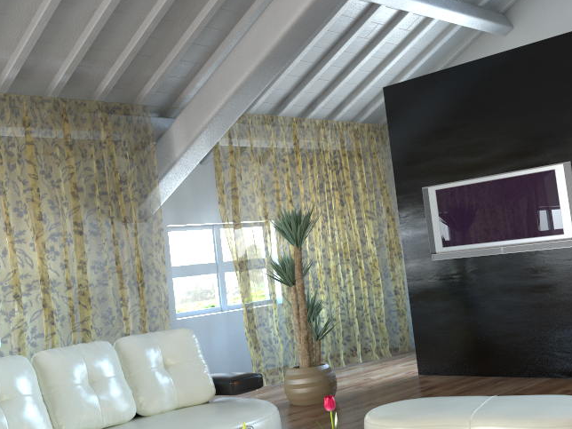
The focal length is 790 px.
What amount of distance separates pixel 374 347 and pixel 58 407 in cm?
1671

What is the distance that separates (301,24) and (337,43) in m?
1.60

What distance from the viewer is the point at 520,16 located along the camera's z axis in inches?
317

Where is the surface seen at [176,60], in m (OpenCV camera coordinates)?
(-0.90, -1.27, 6.44)

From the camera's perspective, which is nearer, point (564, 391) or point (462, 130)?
point (564, 391)

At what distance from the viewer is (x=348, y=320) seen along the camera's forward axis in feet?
49.7

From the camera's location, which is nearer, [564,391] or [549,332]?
[564,391]

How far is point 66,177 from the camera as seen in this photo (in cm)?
1143

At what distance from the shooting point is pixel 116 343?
13.6ft

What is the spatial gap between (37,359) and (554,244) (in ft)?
13.2

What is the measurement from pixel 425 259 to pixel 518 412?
142 inches

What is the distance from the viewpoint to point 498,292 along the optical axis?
6473mm

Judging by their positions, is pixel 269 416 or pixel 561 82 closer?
pixel 269 416

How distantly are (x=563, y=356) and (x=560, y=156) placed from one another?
1528 millimetres

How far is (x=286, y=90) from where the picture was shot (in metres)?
7.74

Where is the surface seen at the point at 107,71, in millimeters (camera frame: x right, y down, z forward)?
(-1434, -1151, 6275)

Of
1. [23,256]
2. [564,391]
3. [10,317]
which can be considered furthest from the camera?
[23,256]

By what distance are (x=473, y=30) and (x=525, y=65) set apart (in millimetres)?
2209

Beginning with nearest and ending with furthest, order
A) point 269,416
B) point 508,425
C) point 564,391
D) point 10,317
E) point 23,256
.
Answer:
point 508,425 → point 269,416 → point 564,391 → point 10,317 → point 23,256

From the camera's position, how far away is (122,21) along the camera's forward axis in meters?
5.84

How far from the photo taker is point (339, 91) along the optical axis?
8.22 m

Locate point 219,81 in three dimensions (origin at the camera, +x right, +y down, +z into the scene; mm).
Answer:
(-538, -1082, 6359)

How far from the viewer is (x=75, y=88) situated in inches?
247
